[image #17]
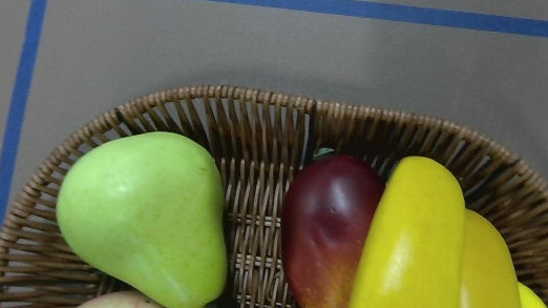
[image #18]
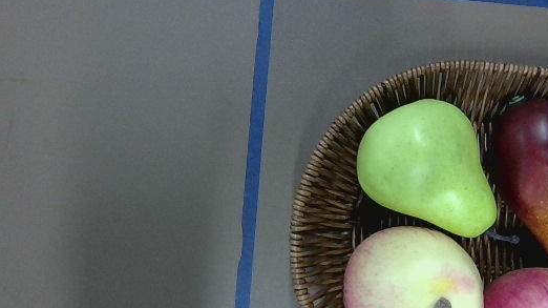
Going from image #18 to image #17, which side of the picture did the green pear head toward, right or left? left
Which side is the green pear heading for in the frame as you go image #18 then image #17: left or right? left
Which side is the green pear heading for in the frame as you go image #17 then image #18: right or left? right
